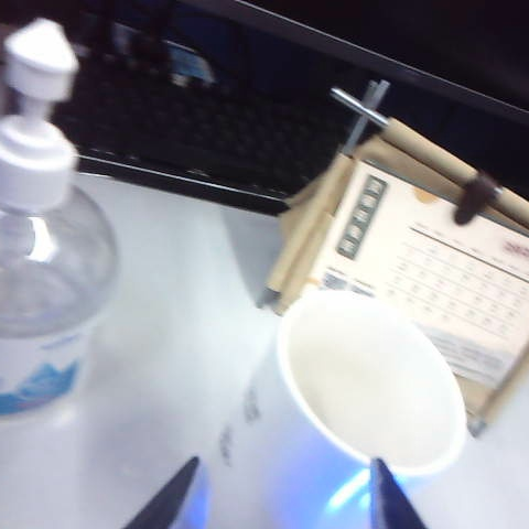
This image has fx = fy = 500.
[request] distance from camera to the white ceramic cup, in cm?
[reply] 25.3
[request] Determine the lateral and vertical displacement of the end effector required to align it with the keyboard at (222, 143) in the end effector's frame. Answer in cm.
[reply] left 9.3, then down 3.9
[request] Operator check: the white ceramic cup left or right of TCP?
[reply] right
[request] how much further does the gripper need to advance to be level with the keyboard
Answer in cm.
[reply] 36.8
